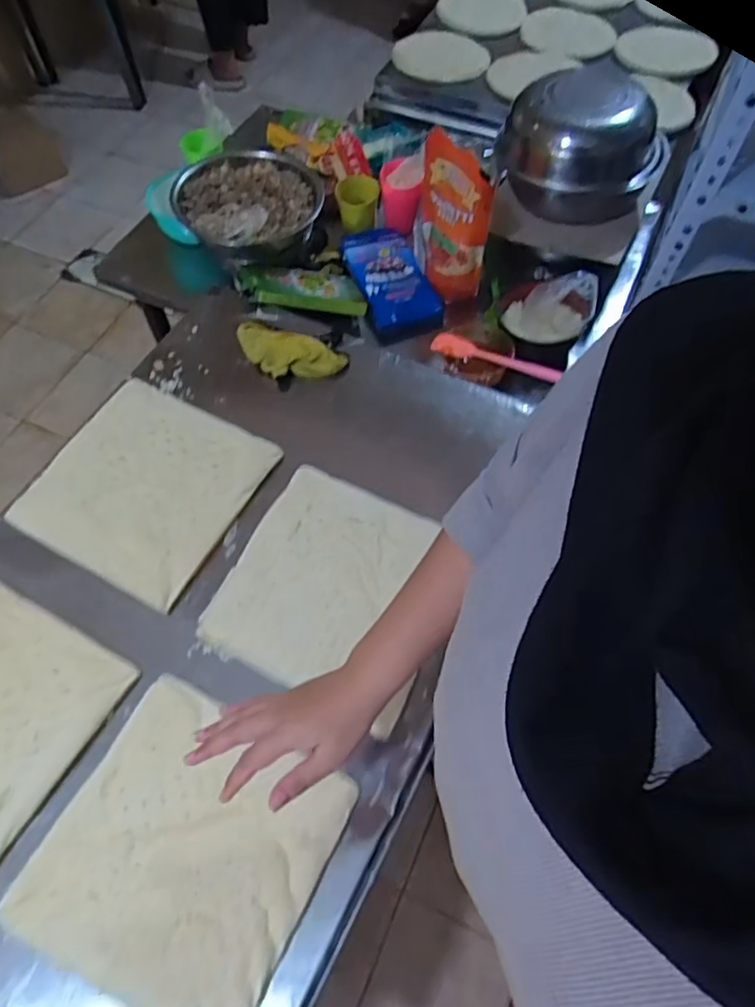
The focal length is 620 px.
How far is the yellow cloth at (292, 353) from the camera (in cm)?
88.6
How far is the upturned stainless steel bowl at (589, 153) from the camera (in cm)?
97.8
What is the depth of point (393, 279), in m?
1.042
